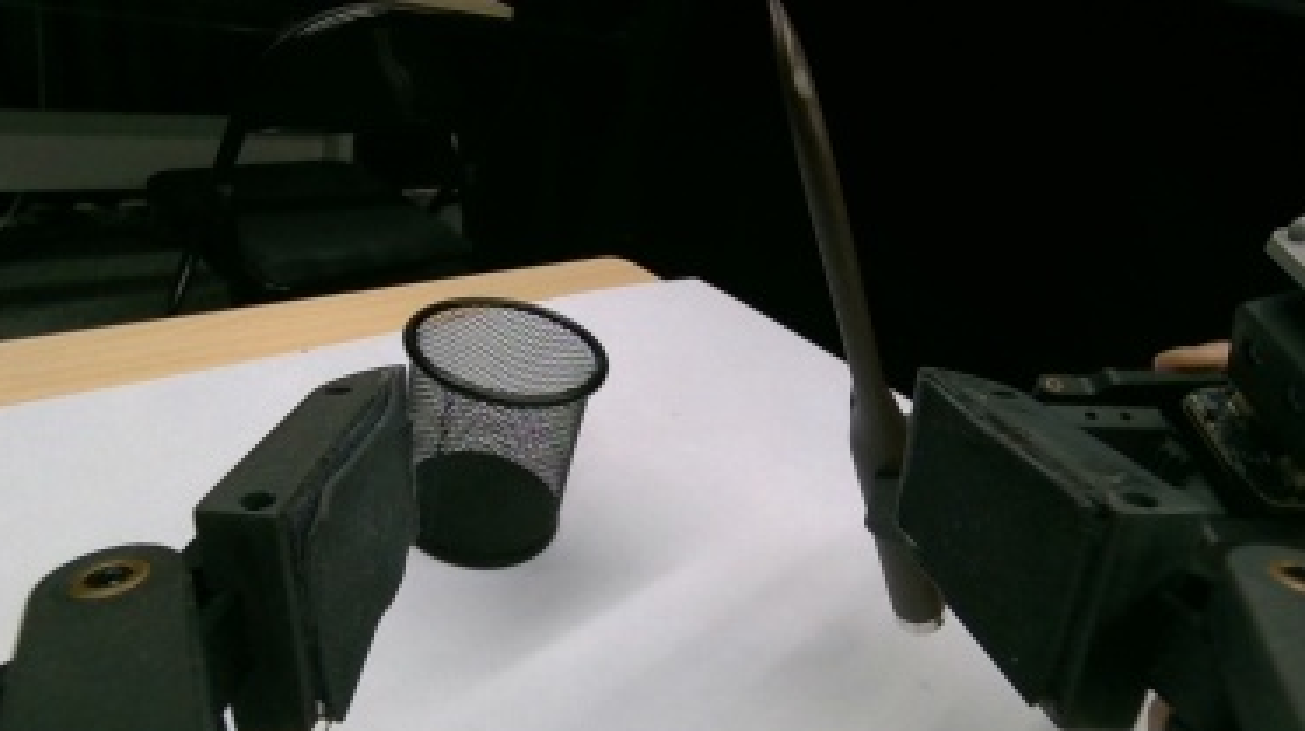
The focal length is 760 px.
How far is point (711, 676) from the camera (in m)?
0.338
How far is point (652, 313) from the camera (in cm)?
64.6
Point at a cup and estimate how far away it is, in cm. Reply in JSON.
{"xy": [505, 358], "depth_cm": 37.5}
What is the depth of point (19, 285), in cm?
160.0
